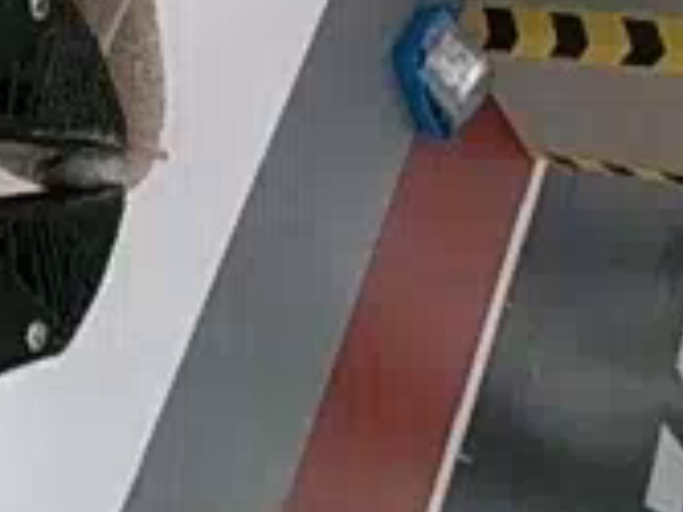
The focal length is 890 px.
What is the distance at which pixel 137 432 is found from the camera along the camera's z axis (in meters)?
0.379

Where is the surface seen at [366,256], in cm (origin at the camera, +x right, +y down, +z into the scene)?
(6.5, -0.4, 217.0)

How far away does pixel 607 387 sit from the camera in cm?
463.8

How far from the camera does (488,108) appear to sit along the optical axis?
2702 millimetres

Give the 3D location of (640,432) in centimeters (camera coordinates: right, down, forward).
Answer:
(189.3, 110.5, 558.9)

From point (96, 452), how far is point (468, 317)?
2634 millimetres

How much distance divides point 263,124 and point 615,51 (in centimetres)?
188.4

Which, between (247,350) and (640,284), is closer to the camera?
(247,350)

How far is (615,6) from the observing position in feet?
6.807

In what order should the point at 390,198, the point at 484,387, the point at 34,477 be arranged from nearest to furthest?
the point at 34,477
the point at 390,198
the point at 484,387

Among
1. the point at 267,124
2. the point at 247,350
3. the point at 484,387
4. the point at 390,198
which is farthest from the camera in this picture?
the point at 484,387

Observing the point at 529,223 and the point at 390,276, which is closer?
the point at 390,276

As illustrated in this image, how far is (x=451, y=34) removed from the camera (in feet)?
6.885

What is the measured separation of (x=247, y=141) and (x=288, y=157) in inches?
56.69

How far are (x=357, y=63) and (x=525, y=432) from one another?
2152 millimetres

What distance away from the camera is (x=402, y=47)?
2.057m

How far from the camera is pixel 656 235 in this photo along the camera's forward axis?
5013mm

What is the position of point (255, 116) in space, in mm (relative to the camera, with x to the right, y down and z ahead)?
(-38, -63, 399)

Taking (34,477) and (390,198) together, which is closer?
(34,477)

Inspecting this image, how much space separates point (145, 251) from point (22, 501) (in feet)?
0.323

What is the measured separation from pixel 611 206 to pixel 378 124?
2.315 m

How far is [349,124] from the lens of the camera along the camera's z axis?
199.1 cm

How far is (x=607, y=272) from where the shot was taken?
13.918 feet
